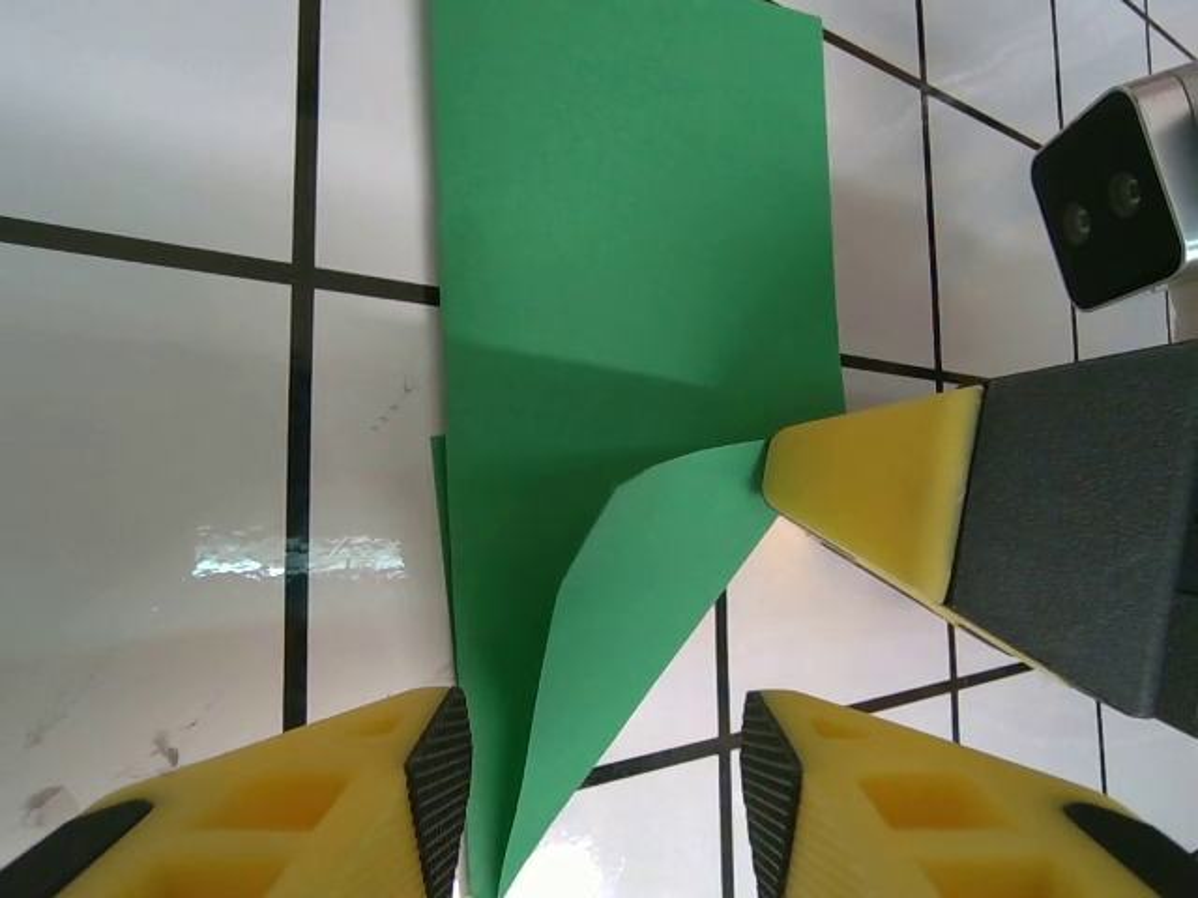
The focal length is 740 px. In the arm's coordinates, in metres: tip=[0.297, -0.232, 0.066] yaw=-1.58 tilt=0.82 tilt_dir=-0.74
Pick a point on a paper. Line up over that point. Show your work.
Paper: pixel (618, 281)
Where the gripper would land: (428, 661)
Gap right in the image ≈ 0.043 m
Gap up in the image ≈ 0.081 m
Image right, in the arm's axes = (cos(yaw), sin(yaw)) = (cos(-1.58), sin(-1.58)) = (-0.009, -1.000)
Image up, in the arm's axes = (-sin(yaw), cos(yaw)) = (1.000, -0.009)
Move = gap right × image right + gap up × image up = 0.043 × (-0.009, -1.000) + 0.081 × (1.000, -0.009) = (0.081, -0.044) m
New position = tip + move = (0.297, -0.232) + (0.081, -0.044) = (0.378, -0.276) m
Length of the move = √(0.081² + (-0.044)²) = 0.092 m
Lined up before the move (within 0.02 m)? 0.092 ≥ 0.02, so no
